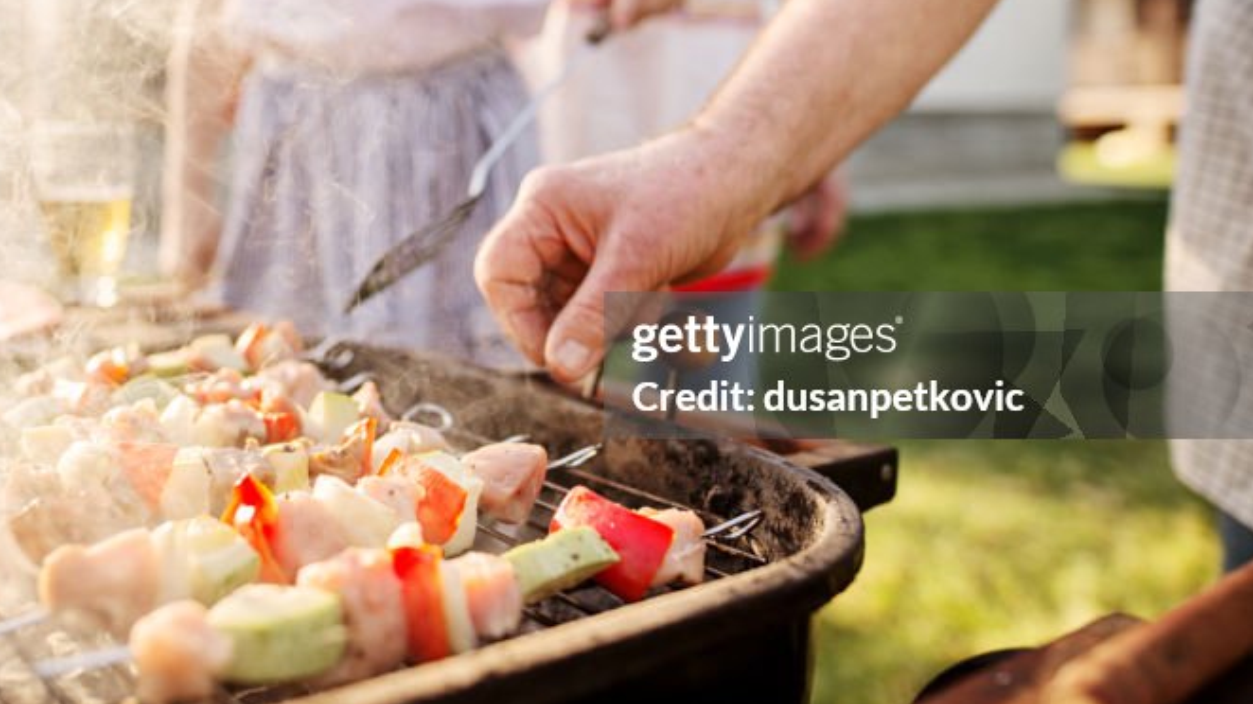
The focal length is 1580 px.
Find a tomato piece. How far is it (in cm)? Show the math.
Pixel: (423, 602)
Edges: (413, 545), (430, 661)
Size in pixels = √((430 − 413)² + (661 − 545)²) = 117 px
True size ≈ 5.0 cm
Depth = focal length × true size ÷ size in pixels = 1580 × 5.0 ÷ 117 = 67.5 cm
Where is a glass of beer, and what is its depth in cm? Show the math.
Pixel: (88, 203)
Edges: (86, 123), (89, 303)
Size in pixels = √((89 − 86)² + (303 − 123)²) = 180 px
True size ≈ 13.2 cm
Depth = focal length × true size ÷ size in pixels = 1580 × 13.2 ÷ 180 = 115.9 cm
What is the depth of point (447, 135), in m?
1.444
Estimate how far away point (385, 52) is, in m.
1.423
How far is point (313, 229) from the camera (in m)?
1.462
